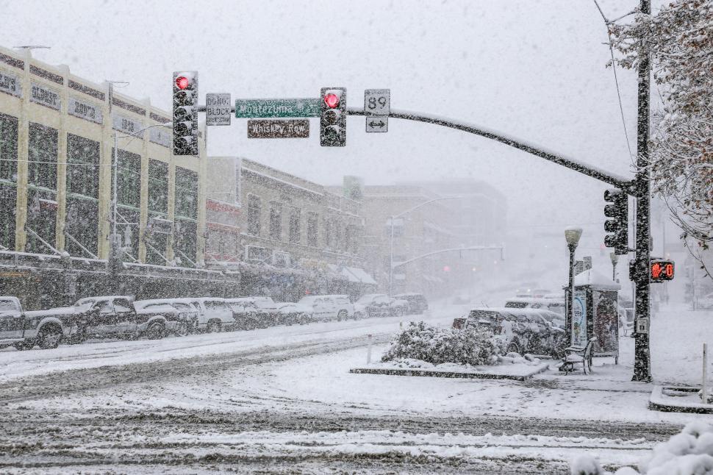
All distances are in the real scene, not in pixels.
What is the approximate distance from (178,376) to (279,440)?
25.2 feet

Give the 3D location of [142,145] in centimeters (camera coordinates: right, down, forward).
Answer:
(-1204, -518, 4181)

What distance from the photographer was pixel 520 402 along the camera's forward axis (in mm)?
13148

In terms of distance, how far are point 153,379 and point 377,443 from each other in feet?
26.3

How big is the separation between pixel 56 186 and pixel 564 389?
27793mm

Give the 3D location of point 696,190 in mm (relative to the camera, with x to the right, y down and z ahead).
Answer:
(6205, -852, 13586)

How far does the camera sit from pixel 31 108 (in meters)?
33.7

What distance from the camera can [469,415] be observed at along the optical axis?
37.9ft

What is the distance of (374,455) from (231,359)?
1301cm

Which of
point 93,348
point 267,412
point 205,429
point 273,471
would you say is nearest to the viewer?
point 273,471

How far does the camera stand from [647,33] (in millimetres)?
12633

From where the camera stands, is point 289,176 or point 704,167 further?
point 289,176

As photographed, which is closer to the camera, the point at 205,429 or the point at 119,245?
the point at 205,429

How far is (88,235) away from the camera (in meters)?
37.1

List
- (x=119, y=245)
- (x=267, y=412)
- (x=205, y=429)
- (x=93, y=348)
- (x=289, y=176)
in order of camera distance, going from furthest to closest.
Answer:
(x=289, y=176) → (x=119, y=245) → (x=93, y=348) → (x=267, y=412) → (x=205, y=429)

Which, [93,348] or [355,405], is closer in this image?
[355,405]

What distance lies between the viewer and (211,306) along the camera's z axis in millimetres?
34812

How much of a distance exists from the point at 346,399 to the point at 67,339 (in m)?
15.8

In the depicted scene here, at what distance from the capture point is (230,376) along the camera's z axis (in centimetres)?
1648

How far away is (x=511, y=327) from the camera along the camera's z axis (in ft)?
70.9

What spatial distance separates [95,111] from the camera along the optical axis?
1489 inches

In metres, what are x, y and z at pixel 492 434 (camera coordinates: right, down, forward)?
(1.77, 2.57, 9.73)

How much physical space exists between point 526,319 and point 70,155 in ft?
81.2
